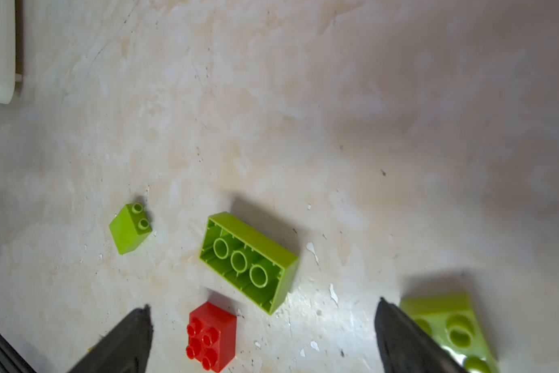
Would the lime green brick at (130, 226) remain out ahead of the end effector after it moves 60 millimeters forward?
Yes.
Need to know: does aligning with the lime green brick at (130, 226) require a leftward move of the jaws?
Yes.
Along the approach direction, how far is the narrow lime-green brick at (257, 265) past the fingertips? Give it in mm.
Approx. 64 millimeters.
teleop check: sideways distance from claw to the narrow lime-green brick at (257, 265)? Give it in mm.
Left by 5 millimeters.
